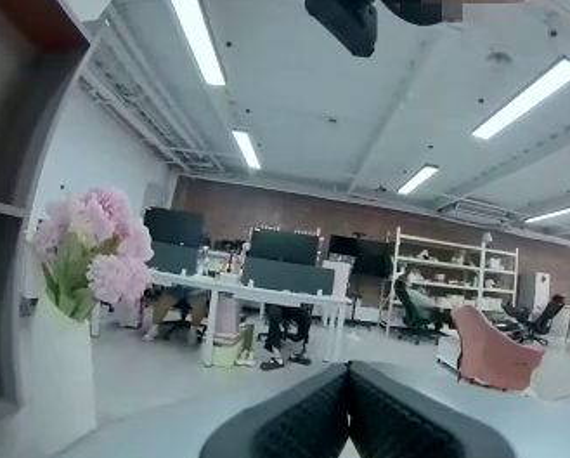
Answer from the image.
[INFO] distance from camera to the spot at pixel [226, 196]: 16.4 ft
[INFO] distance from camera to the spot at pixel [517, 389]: 4.0 ft
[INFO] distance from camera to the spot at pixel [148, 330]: 9.7 ft
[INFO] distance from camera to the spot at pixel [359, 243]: 15.2 ft
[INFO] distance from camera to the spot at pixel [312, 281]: 7.3 ft
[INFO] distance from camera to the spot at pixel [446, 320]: 11.6 ft
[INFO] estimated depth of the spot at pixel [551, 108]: 5.5 ft
